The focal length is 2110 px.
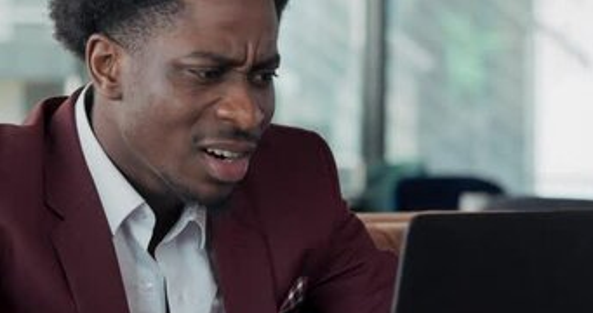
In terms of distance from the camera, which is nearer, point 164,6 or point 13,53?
point 164,6

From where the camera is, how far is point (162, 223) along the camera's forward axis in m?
2.44

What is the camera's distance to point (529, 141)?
410 inches

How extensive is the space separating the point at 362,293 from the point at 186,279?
270mm

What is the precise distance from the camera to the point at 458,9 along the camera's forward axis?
1025cm

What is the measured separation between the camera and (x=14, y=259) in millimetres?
2315

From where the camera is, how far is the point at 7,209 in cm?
232

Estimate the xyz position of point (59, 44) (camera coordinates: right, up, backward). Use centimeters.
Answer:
(-28, 13, -250)

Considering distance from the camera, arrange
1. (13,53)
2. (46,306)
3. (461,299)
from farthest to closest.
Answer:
(13,53) → (46,306) → (461,299)

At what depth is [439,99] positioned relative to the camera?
10268 millimetres

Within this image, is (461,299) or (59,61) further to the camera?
(59,61)

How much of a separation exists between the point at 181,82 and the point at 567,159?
8.39 m

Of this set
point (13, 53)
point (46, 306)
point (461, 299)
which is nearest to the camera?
point (461, 299)

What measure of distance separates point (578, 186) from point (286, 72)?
170 cm

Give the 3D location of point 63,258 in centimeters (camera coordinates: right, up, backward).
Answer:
(-26, -11, -233)

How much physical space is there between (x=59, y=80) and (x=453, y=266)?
7.58 m

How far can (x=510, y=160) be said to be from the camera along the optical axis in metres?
10.4

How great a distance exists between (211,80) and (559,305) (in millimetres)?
580

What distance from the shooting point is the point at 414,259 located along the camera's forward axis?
5.64 ft

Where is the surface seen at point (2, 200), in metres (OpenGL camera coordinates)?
(-0.32, -0.05, -2.32)

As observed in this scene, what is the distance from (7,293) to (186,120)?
0.91 ft

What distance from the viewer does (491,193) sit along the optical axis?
8732 mm

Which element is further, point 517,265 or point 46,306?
point 46,306
